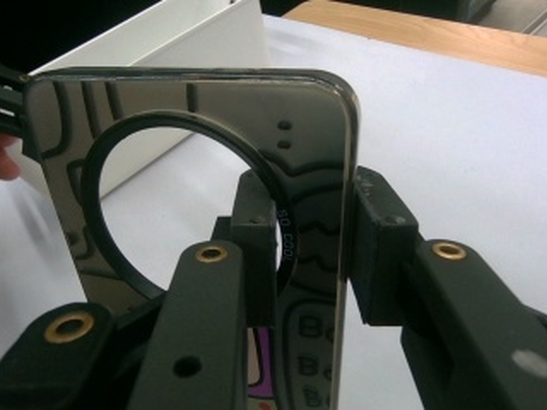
<question>Camera-to-point 315,195 range?</question>
<answer>9.1 cm.</answer>
<question>How far from point 322,77 is point 69,154?</question>
<answer>6.7 cm.</answer>
<question>Does point 192,238 lie farther from the camera than point 69,154?</question>
<answer>Yes.</answer>
<question>What's the camera's distance to point 421,301?</question>
<answer>7.0 cm.</answer>
<question>I'd like the distance from the camera to point 322,135.</question>
<answer>8.6 cm.</answer>
<question>Tell me the distance from the viewpoint to point 135,89.</question>
<answer>8.8 cm.</answer>
<question>What's the depth of point 322,77 in this frame?</question>
<answer>8.4 cm.</answer>
